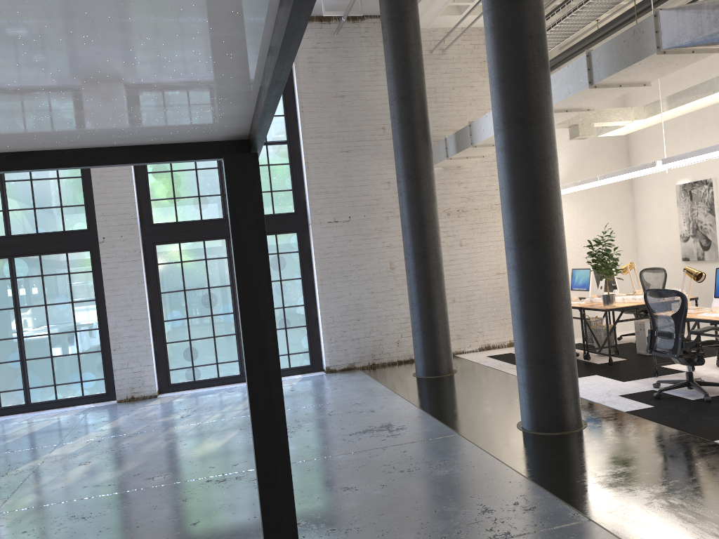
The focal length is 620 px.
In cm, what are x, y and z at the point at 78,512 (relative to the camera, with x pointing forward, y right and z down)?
(464, -209, 174)

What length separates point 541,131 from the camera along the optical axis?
17.5ft

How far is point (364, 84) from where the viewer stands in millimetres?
9611

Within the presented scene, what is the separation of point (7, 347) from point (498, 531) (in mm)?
7766

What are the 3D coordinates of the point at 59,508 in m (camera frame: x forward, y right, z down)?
(4.77, -2.30, 1.76)

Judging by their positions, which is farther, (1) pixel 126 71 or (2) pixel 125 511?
(2) pixel 125 511

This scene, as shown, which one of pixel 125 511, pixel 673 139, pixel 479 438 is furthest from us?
pixel 673 139

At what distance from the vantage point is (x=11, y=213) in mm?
8794

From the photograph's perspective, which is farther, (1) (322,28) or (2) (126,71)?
(1) (322,28)

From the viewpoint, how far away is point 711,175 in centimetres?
897

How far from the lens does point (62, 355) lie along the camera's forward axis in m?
8.94

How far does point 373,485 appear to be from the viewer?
4.59 m

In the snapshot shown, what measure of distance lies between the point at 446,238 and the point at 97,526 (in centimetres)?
687

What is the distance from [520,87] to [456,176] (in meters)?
4.65

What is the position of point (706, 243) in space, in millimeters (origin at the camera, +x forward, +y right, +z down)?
(9150, 5092, -518)

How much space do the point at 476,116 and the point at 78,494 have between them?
25.7ft

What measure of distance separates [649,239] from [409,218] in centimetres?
462

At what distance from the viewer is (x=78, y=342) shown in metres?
9.00

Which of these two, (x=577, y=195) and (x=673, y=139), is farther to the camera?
(x=577, y=195)

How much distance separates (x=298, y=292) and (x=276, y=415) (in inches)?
271

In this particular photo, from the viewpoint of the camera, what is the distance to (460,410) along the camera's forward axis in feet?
21.2

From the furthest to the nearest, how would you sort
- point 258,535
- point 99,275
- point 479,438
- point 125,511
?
point 99,275, point 479,438, point 125,511, point 258,535

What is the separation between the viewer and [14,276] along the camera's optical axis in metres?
8.78
